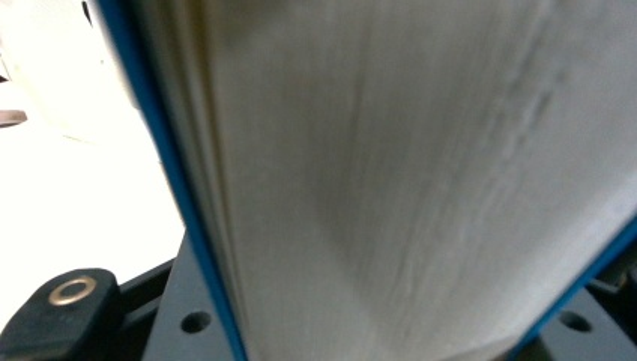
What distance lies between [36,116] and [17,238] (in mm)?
175

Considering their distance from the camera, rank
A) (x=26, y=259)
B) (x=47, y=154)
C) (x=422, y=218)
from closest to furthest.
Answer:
(x=422, y=218) < (x=26, y=259) < (x=47, y=154)

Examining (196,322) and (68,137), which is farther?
(68,137)

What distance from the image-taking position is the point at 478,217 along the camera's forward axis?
54 mm

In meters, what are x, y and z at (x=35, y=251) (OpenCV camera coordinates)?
(-0.188, 0.047, 0.214)

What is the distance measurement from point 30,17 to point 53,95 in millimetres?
68

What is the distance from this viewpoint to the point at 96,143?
326mm

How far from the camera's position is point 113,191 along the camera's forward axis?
10.73 inches

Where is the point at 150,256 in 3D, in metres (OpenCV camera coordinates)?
(-0.116, 0.052, 0.224)

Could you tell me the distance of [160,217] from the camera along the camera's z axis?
0.255 meters

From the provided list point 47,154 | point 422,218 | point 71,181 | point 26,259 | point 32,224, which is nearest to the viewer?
point 422,218

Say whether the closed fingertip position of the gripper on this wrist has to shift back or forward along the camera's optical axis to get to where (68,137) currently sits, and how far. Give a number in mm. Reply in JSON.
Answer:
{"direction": "forward", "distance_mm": 218}

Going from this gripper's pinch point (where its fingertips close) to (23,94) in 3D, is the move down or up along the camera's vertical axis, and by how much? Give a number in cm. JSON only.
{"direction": "up", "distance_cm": 8.6}

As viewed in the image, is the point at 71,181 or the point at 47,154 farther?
the point at 47,154

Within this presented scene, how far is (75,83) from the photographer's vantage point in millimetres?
292

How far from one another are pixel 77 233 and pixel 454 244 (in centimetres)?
26.4

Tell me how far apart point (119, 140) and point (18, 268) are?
0.507 feet

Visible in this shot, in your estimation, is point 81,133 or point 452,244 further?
point 81,133

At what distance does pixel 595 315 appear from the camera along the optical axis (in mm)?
61

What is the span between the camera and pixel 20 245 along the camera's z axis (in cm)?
21.6

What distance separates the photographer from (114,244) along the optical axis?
0.228 meters

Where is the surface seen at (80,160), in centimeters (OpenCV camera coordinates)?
(-22.2, -1.9, 30.1)

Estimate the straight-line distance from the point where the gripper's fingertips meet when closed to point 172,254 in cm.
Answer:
16.9

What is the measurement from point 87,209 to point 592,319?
0.983 ft

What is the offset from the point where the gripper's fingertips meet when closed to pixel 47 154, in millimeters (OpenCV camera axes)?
(-263, -27, 190)

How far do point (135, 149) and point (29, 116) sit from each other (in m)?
0.134

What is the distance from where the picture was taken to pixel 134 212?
0.838 feet
